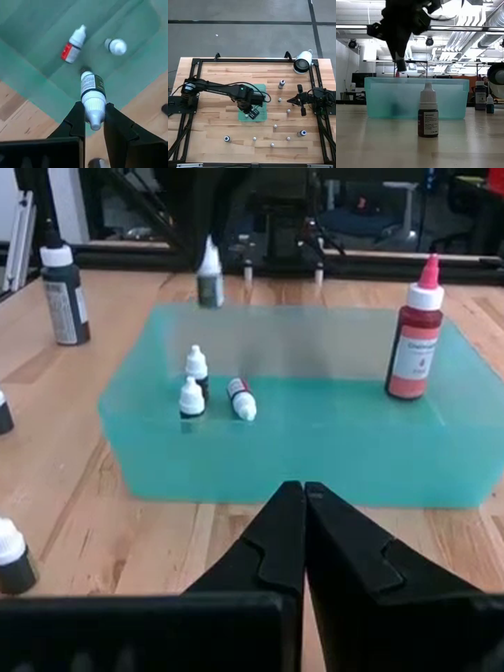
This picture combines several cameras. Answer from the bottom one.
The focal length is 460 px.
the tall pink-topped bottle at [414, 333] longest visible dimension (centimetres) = 11.9
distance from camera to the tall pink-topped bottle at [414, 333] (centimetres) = 36.5
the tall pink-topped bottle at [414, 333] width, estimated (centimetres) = 3.2
